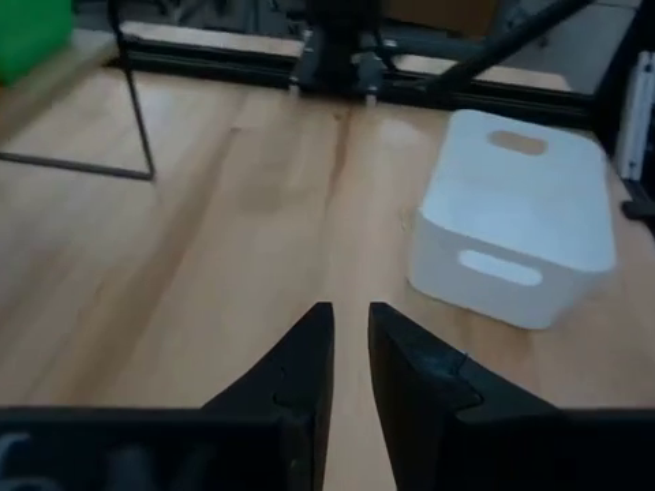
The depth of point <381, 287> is 38.4 cm.
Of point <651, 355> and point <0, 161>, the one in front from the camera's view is point <651, 355>.
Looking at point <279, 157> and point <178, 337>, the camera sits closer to point <178, 337>.
